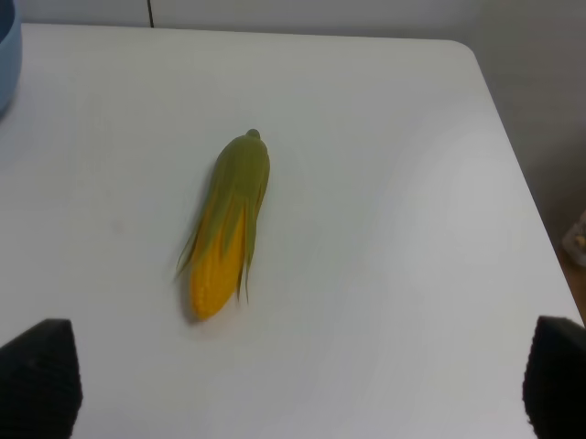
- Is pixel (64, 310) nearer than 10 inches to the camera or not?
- No.
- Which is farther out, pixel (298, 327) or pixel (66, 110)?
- Pixel (66, 110), by depth.
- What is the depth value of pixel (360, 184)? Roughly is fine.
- That's 20 inches.
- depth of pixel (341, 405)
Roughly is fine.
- Looks like 15 inches.
